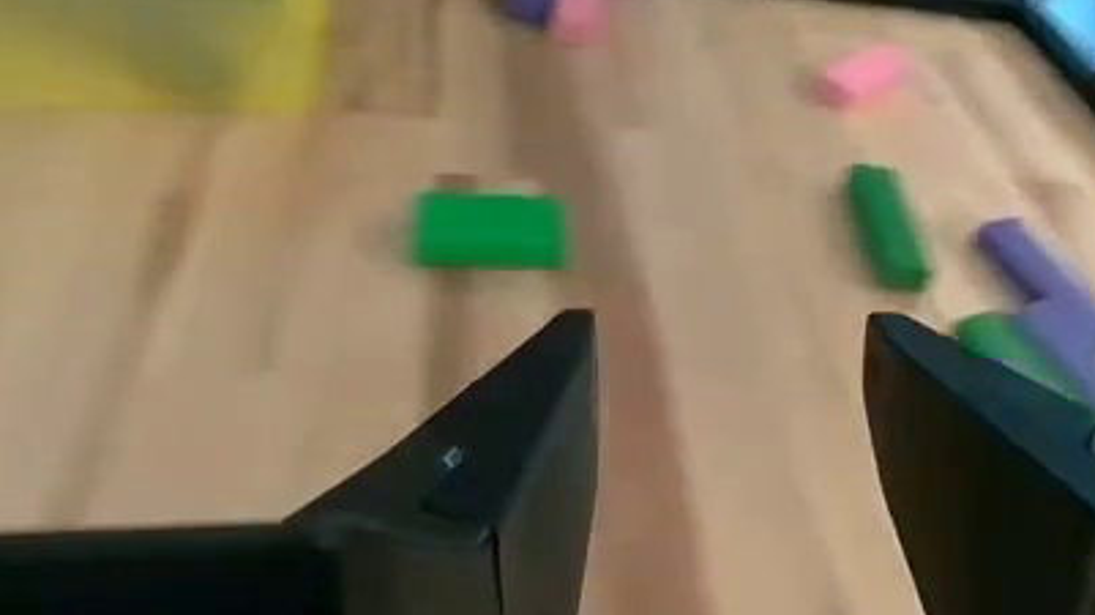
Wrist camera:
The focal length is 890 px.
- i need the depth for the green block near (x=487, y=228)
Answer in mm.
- Roughly 350 millimeters
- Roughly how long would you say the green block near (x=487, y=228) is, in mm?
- Roughly 57 millimeters
